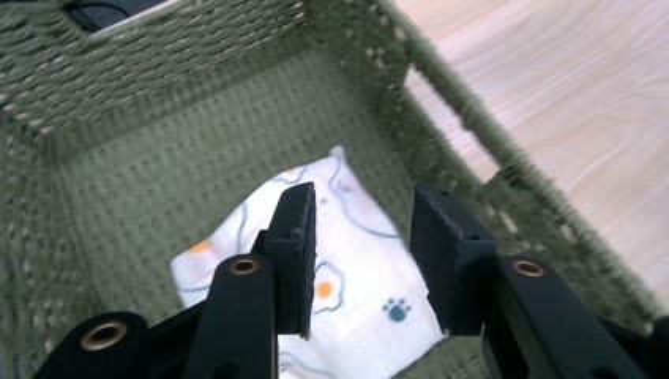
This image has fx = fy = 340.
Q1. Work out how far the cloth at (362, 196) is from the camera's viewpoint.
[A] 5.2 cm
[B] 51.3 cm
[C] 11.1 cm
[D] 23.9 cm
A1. [D]

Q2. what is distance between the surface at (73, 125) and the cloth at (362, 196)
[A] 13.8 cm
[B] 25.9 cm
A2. [B]

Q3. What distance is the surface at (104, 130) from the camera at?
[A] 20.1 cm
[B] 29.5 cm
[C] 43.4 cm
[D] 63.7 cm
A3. [B]

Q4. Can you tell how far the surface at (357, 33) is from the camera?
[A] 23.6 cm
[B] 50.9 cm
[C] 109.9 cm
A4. [A]

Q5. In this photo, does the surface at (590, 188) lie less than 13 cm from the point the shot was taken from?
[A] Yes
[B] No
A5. [B]

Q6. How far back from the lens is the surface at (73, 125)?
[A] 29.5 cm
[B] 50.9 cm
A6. [A]

